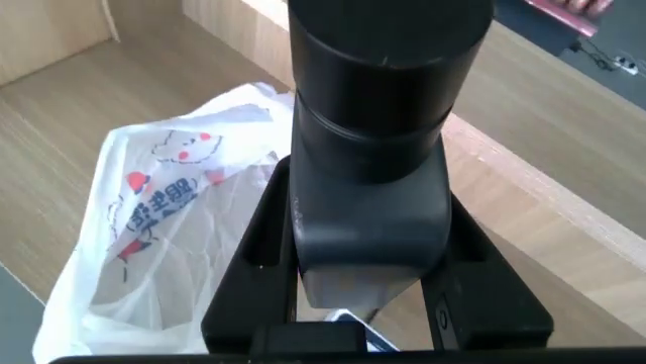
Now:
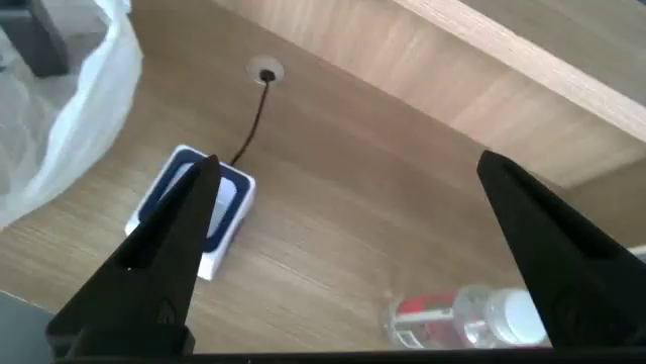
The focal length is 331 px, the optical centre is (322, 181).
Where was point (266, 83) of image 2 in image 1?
hidden
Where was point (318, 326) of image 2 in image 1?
out of view
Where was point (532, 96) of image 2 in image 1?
out of view
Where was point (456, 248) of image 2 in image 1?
out of view
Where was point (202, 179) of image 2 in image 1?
on the gripper
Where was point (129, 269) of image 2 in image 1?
on the gripper
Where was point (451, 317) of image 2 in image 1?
out of view
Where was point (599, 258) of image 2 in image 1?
on the gripper
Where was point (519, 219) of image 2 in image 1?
on the gripper
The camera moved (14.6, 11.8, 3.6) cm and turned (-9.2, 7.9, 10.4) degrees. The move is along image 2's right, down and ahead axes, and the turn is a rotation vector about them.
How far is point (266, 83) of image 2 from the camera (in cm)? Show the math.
Match in image 1: hidden, so can't triangulate
Depth: about 50.5 cm
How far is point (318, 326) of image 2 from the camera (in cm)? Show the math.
Match in image 1: out of view, so can't triangulate
Depth: about 38.7 cm
